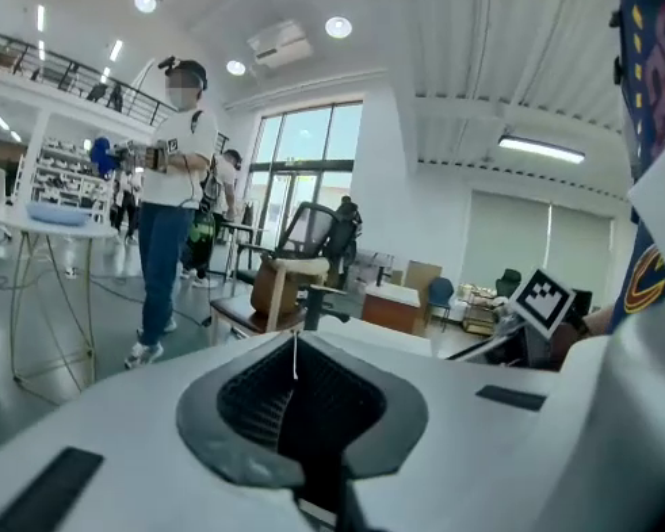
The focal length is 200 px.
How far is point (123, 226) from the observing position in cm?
266.4

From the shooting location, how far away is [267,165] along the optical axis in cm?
513.2

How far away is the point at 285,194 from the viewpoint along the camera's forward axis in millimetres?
5040

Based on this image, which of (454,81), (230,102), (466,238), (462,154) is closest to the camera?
(454,81)

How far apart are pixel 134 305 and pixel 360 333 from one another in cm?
166.7

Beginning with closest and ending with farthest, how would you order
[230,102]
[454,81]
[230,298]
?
[230,298] → [454,81] → [230,102]

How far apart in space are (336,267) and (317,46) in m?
5.241

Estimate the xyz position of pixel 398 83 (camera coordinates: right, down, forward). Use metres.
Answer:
(0.748, -1.768, 1.553)

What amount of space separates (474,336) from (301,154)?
543.8 centimetres

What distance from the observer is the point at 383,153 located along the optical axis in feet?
12.764

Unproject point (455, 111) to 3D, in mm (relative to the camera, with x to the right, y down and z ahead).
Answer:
(1528, -1710, 1862)

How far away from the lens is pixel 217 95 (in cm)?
415.8

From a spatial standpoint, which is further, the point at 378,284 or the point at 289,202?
the point at 289,202

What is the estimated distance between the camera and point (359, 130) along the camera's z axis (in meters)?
3.977

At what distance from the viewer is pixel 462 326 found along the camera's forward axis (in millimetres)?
3634

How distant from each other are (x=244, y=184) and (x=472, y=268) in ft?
19.935

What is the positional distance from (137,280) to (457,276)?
4.853 m

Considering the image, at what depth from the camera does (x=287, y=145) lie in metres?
4.903

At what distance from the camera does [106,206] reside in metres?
2.510

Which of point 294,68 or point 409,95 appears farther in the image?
point 294,68

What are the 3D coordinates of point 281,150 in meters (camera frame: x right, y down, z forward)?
(-1.364, -3.199, 4.975)

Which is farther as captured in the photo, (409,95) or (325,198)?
(325,198)

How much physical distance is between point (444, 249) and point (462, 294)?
917 mm
